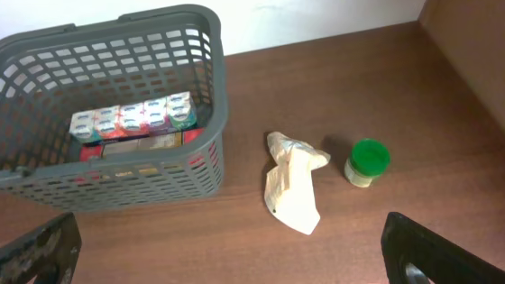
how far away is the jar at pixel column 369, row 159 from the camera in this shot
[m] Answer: 0.522
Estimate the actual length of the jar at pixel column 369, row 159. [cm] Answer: 9.4
